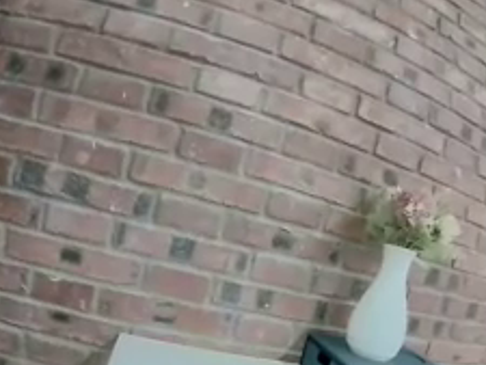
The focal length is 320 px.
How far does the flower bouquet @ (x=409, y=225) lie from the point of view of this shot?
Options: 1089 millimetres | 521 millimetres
521 millimetres
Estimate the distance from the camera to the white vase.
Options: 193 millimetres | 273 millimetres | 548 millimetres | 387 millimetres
548 millimetres
